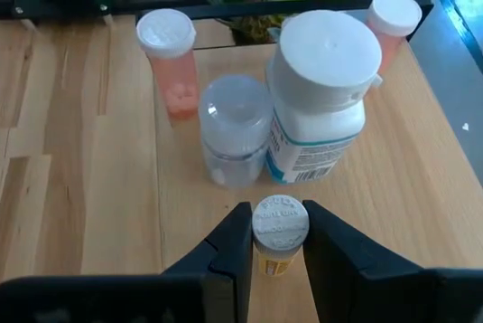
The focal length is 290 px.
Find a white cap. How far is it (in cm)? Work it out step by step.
Pixel: (165, 28)
Edge pixels: (136, 33), (195, 33)
Span in the image = 195 - 136 = 59 px
True span ≈ 2.7 cm
Depth = focal length * true span / span in the image = 290 * 2.7 / 59 = 13.3 cm
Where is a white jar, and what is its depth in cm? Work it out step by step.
Pixel: (326, 61)
Edge pixels: (272, 96), (362, 96)
Span in the image = 362 - 272 = 90 px
True span ≈ 3.5 cm
Depth = focal length * true span / span in the image = 290 * 3.5 / 90 = 11.3 cm
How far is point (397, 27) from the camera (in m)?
0.15
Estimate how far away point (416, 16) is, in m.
0.15
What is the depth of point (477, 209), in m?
0.18
